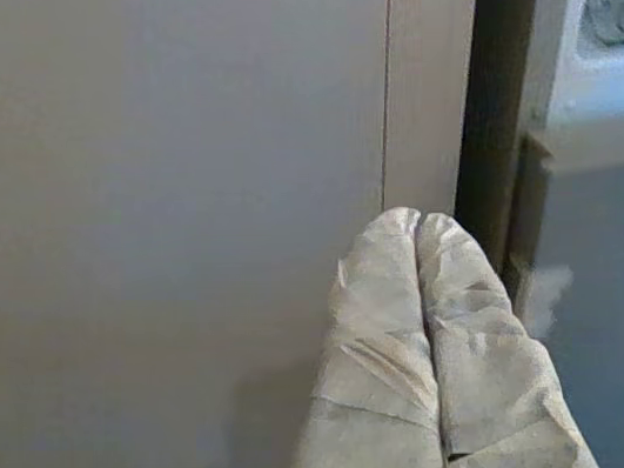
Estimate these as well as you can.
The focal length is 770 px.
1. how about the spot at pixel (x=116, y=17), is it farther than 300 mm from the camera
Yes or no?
Yes
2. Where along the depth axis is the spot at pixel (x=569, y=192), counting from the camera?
About 578 mm
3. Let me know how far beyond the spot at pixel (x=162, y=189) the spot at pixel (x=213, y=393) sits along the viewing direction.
About 128 mm
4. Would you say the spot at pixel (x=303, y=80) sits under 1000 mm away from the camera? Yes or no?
Yes
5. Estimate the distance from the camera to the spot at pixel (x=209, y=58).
About 500 mm
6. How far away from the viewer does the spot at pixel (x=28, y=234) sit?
About 554 mm
